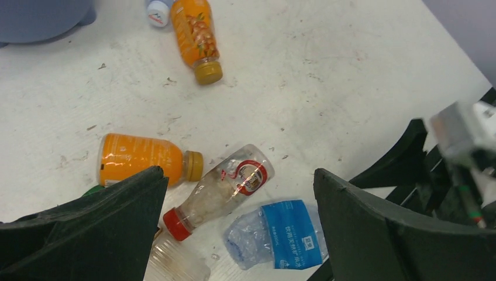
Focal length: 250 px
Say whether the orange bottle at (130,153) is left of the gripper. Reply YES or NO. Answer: YES
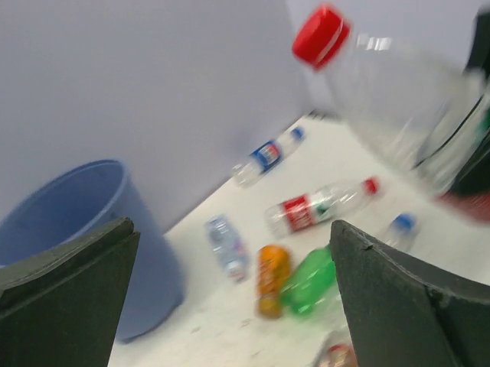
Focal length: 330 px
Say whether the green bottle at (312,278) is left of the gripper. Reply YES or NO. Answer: NO
